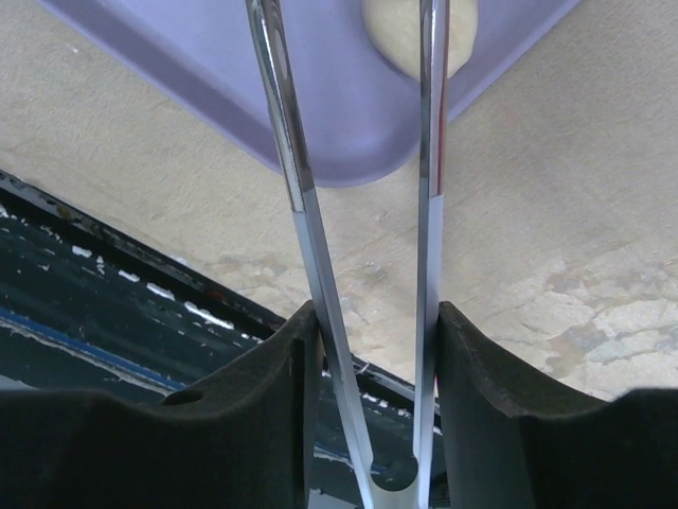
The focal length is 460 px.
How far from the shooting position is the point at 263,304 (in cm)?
22.3

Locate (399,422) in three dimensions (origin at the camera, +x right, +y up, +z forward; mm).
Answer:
(38, -103, 278)

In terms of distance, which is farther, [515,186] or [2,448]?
[515,186]

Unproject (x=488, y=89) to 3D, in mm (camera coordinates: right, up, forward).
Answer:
(50, 55, 149)

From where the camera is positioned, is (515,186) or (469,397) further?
(515,186)

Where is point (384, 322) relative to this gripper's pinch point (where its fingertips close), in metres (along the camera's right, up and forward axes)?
(0.009, -0.016, 0.077)

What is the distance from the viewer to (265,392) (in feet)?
0.250

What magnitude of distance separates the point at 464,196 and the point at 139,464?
155 mm

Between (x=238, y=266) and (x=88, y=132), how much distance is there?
7.6 centimetres

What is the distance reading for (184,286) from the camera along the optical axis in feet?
0.726

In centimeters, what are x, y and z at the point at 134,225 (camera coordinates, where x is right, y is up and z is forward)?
(-8.4, 1.2, 19.8)

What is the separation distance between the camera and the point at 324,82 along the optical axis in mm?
150

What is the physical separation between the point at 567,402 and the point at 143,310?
20.4cm

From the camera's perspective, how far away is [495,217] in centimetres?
18.1

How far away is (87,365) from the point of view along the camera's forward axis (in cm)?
24.7

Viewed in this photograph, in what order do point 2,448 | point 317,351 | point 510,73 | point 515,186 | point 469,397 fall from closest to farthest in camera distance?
1. point 2,448
2. point 469,397
3. point 317,351
4. point 510,73
5. point 515,186

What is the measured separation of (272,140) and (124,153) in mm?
58

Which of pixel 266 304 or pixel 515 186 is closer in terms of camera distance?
pixel 515 186

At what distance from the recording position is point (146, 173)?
0.181 metres

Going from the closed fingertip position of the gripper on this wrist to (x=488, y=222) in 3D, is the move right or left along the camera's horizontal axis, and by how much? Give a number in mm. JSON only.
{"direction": "right", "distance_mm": 48}

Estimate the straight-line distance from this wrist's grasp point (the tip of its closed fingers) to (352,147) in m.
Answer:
0.057

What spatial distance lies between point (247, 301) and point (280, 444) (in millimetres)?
148

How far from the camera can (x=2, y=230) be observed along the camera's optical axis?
0.200 m

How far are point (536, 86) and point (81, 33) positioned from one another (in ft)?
0.453

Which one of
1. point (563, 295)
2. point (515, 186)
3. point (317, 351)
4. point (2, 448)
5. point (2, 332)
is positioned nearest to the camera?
point (2, 448)

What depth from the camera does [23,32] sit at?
0.497 ft

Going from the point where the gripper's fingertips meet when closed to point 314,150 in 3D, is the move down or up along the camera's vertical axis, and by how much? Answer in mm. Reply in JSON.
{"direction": "up", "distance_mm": 54}
